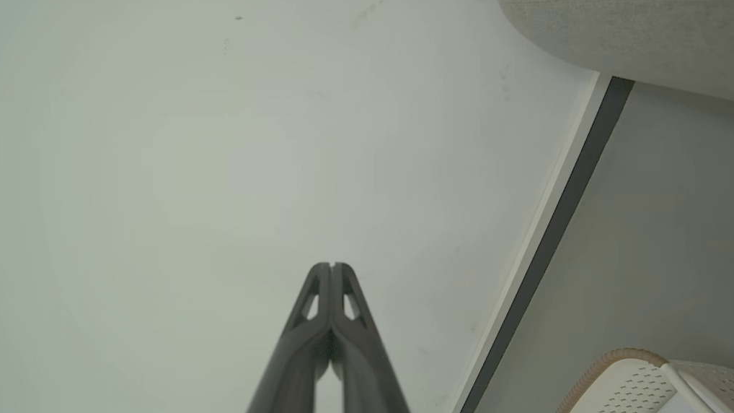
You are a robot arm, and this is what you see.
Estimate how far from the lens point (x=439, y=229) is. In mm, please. 659 millimeters
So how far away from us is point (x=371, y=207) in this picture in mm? 620 millimeters
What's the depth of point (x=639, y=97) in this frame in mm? 574 millimeters
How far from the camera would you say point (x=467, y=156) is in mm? 605 millimeters
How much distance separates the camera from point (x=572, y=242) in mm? 672 millimeters
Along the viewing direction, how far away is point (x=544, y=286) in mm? 729 millimeters
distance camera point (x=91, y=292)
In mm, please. 608 millimeters
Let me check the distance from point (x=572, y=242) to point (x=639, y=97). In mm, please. 253 millimeters
